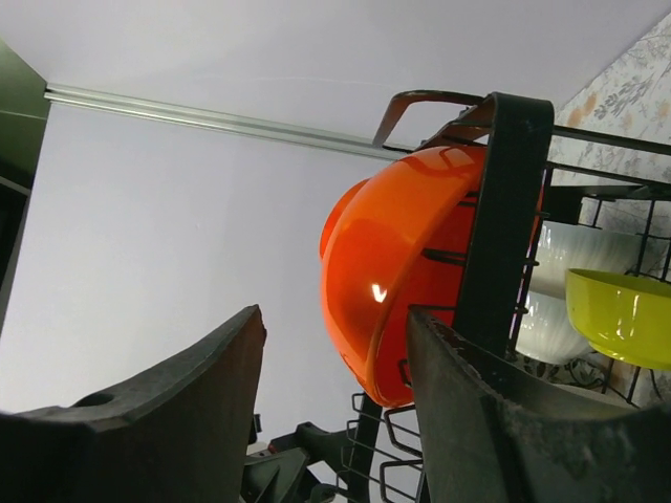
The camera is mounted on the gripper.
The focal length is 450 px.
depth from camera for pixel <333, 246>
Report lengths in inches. Pixel <333, 246> has a depth from the camera of 6.6 inches.
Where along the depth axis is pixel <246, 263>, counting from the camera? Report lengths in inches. The z-distance from the camera to pixel <246, 263> is 35.3 inches.
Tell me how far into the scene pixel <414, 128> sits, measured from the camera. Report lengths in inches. Seen from the camera, pixel <414, 128> lies at a depth of 32.6 inches.
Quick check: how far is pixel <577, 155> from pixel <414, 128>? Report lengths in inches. The Euclidean distance from pixel <577, 155> to pixel <414, 128> measures 11.9 inches.
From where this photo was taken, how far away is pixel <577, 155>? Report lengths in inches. Pixel <577, 155> lies at roughly 23.9 inches from the camera.
